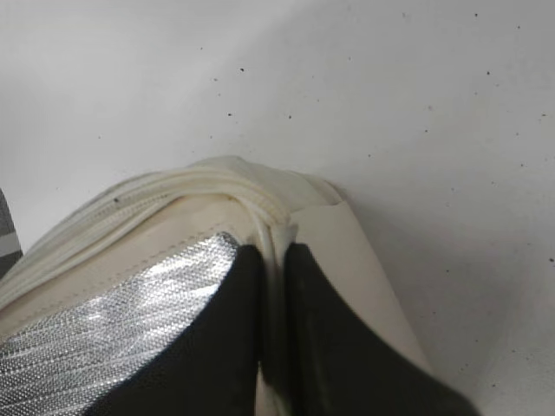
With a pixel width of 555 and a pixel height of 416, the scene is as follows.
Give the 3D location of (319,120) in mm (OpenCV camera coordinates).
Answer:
(21, -38, 227)

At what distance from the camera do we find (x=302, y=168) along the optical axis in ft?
0.76

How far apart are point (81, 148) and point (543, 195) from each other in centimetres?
26.6

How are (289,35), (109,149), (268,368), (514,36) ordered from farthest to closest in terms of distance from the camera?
(109,149) → (289,35) → (514,36) → (268,368)

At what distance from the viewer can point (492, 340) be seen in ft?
0.66

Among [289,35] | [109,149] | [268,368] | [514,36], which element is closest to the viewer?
[268,368]

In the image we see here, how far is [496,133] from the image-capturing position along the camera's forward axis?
0.20 metres

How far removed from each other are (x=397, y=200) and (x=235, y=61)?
11.9 centimetres

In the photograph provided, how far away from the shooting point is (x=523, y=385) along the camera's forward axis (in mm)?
196

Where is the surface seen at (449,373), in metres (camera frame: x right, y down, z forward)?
(0.082, 0.088, 0.207)

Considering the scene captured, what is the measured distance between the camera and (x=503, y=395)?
0.20m

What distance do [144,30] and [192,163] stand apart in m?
0.09

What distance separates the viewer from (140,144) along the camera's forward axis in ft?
0.88

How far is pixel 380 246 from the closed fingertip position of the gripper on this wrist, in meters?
0.11

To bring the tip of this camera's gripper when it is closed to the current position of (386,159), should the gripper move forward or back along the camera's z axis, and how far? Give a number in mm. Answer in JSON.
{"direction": "forward", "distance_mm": 94}

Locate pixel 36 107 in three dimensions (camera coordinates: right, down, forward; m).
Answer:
(-0.167, -0.059, 0.296)

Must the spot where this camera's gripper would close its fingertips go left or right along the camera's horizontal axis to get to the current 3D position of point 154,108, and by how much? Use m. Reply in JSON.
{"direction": "left", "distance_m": 0.075}

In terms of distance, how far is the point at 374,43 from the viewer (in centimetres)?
21.6

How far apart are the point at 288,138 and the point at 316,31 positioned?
0.190ft

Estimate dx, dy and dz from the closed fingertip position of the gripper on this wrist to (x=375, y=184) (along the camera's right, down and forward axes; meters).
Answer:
(0.050, -0.030, 0.096)

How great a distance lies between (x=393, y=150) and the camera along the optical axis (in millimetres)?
214

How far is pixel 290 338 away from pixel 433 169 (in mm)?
141

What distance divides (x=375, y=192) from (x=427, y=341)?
0.254ft

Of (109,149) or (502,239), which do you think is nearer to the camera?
(502,239)

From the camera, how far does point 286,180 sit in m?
0.22

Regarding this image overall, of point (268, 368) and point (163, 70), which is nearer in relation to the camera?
point (268, 368)

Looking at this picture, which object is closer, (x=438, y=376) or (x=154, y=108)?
(x=438, y=376)
